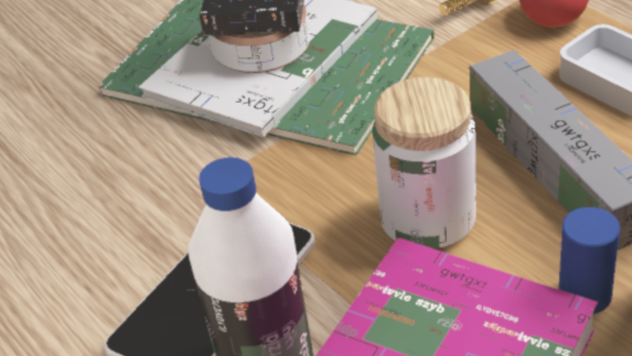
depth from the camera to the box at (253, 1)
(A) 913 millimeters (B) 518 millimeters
A
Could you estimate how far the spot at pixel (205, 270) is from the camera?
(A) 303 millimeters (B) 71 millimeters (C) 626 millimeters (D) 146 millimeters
C
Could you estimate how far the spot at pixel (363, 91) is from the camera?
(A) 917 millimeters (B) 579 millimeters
A
